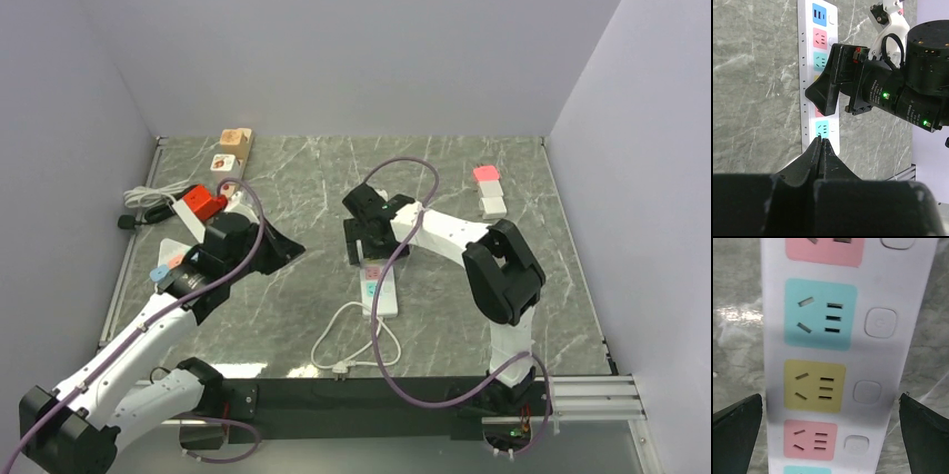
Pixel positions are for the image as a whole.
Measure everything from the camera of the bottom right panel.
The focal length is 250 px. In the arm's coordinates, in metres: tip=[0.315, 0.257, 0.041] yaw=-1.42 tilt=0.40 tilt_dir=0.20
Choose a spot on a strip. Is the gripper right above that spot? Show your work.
Strip: pixel (839, 348)
Where the gripper would land: (829, 401)
Gap right in the image: about 0.007 m
Gap up in the image: about 0.036 m
Image right, in the arm's axes = (cos(yaw), sin(yaw)) = (cos(-1.42), sin(-1.42)) = (0.150, -0.989)
Image up, in the arm's axes = (-sin(yaw), cos(yaw)) = (0.989, 0.150)
Move = gap right * image right + gap up * image up = 0.007 * (0.150, -0.989) + 0.036 * (0.989, 0.150) = (0.037, -0.002) m
Target = tip + move = (0.315, 0.257) + (0.037, -0.002) = (0.352, 0.255) m
Length of the move = sqrt(0.037^2 + (-0.002)^2) = 0.037 m
Lined up (within 0.02 m)? 0.037 >= 0.02, so no
